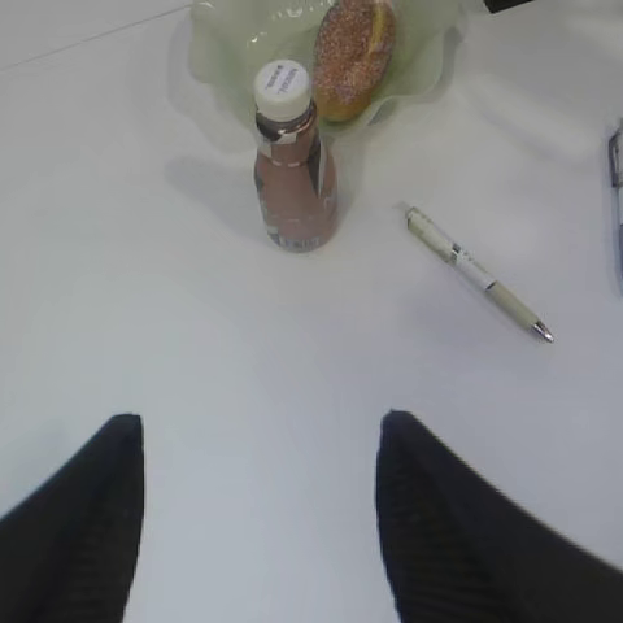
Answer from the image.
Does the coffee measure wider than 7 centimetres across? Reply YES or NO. NO
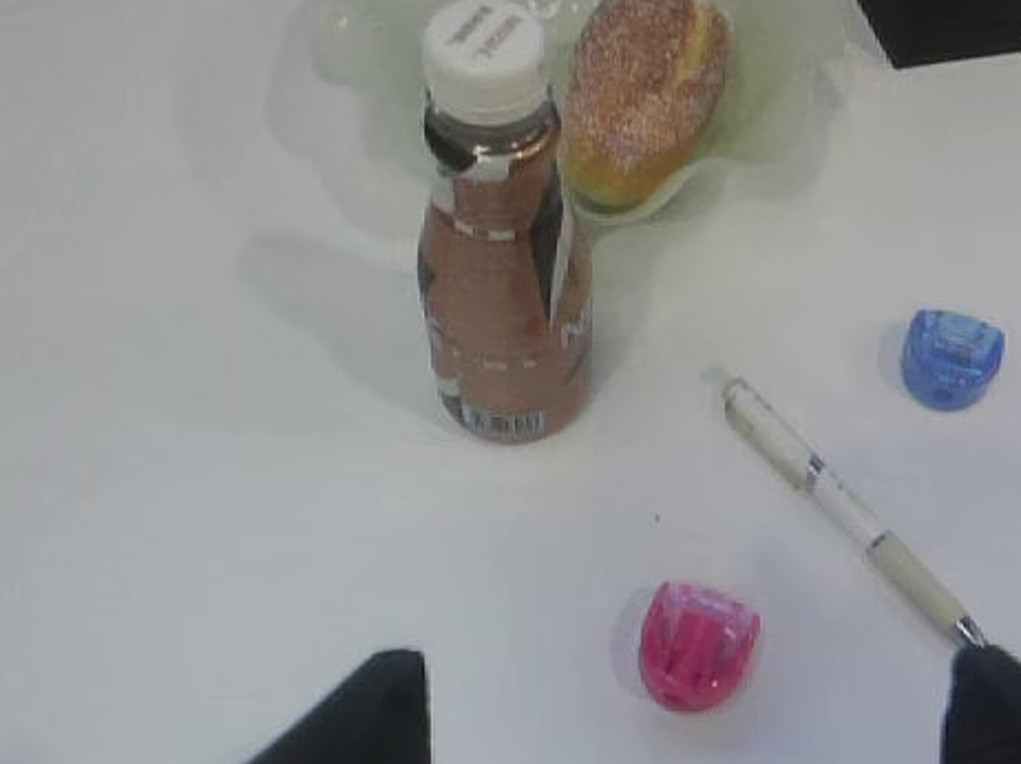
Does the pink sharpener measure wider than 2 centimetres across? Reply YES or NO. YES
